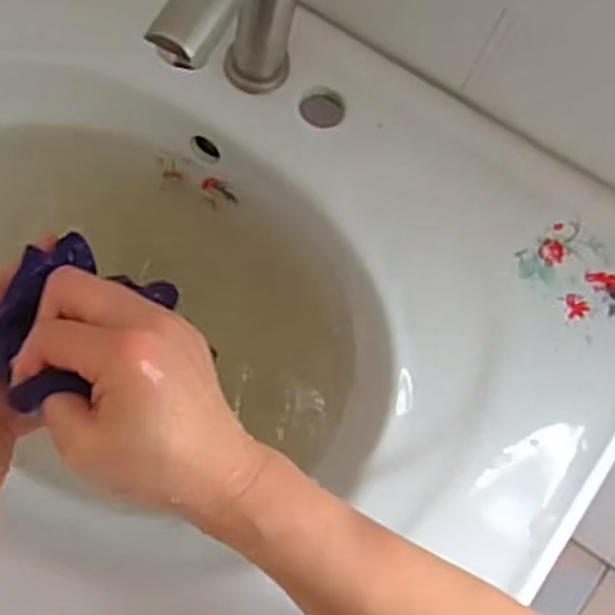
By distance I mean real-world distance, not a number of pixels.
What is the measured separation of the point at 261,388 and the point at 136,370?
207 millimetres

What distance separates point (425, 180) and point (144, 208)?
187 millimetres

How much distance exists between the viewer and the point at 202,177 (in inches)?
20.80

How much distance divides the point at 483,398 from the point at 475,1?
0.226 metres

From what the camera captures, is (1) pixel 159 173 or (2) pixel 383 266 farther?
(1) pixel 159 173

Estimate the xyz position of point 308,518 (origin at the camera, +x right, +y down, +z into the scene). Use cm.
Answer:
(0.0, 8.5, 30.4)

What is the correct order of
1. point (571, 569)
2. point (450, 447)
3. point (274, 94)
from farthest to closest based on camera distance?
point (571, 569), point (274, 94), point (450, 447)

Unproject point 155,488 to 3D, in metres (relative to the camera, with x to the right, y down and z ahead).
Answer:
(-0.060, 0.071, 0.290)

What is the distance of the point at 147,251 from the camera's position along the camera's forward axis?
511 mm

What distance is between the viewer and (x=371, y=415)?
1.499 ft

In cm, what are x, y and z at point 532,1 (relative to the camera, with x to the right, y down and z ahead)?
(11.8, -16.5, 45.8)

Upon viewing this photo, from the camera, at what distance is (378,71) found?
501 millimetres

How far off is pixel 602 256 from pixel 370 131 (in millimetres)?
155

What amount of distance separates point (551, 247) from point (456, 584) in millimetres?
240

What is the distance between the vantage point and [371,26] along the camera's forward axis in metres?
0.497

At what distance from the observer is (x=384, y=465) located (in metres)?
0.442

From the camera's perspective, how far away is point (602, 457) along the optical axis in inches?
17.68

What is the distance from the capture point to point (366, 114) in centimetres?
49.7

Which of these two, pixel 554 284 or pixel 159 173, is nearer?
pixel 554 284

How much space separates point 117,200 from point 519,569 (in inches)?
13.55

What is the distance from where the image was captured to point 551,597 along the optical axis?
1.245 meters

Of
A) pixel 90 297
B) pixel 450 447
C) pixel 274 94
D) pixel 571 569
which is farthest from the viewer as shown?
pixel 571 569

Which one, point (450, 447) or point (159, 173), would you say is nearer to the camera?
point (450, 447)
